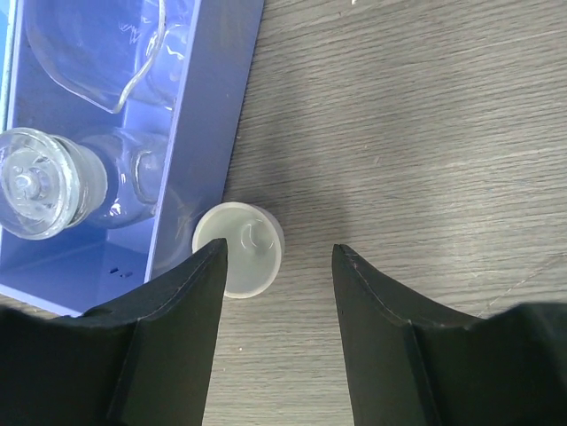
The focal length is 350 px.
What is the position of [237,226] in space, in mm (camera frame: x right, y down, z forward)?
(-25, 7, 182)

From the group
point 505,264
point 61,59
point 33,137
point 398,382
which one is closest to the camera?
point 398,382

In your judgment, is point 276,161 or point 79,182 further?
point 276,161

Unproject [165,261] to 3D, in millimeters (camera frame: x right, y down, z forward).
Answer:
(-52, 21, 150)

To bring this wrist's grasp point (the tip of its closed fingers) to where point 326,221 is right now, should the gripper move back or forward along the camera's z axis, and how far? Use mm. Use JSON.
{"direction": "forward", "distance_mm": 43}

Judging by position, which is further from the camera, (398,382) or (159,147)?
(159,147)

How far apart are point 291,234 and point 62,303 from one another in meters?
0.114

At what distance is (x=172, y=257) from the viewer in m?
0.156

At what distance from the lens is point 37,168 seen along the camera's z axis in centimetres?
11.7

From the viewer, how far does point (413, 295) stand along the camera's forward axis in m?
0.091

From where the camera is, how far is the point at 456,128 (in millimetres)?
172

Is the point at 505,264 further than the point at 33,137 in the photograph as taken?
Yes

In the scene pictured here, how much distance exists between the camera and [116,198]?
14.0 centimetres

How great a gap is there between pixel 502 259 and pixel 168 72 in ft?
0.684

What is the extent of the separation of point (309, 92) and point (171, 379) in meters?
0.153

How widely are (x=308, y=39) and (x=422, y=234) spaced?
0.119 metres

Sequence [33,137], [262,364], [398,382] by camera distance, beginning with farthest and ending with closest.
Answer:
[262,364] > [33,137] > [398,382]

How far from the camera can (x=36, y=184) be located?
0.118 meters

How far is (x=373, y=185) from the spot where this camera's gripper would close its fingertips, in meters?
0.069

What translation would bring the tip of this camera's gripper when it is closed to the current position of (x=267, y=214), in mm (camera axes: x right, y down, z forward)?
(-6, -17, 22)

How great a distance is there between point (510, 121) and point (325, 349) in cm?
15.4

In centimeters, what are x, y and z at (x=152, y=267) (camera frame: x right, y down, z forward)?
(-5.4, 2.2, 14.0)

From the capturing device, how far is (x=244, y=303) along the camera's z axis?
8.22 inches

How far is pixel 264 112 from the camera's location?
0.192 metres

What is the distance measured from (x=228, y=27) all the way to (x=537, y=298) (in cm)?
19.8

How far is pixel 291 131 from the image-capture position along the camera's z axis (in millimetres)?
190

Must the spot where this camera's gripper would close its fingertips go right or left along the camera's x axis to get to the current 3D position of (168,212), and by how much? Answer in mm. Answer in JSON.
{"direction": "left", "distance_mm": 45}
